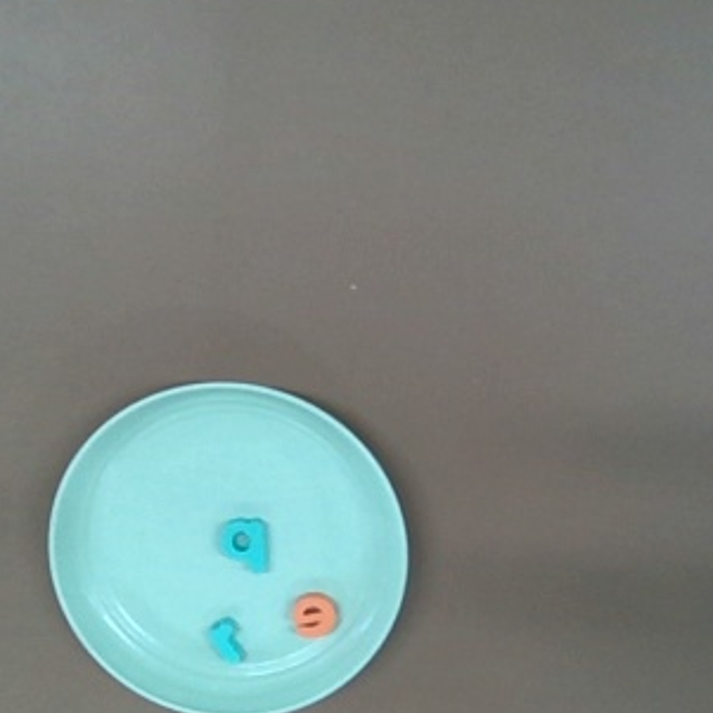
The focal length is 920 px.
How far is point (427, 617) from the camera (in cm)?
52.7
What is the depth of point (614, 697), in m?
0.531
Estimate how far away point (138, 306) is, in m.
0.496
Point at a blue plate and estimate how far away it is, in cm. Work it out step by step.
Pixel: (204, 455)
Edges: (50, 551), (406, 551)
Span in the image = 406 - 50 = 356 px
True span ≈ 19.8 cm
Depth = focal length * true span / span in the image = 920 * 19.8 / 356 = 51.2 cm
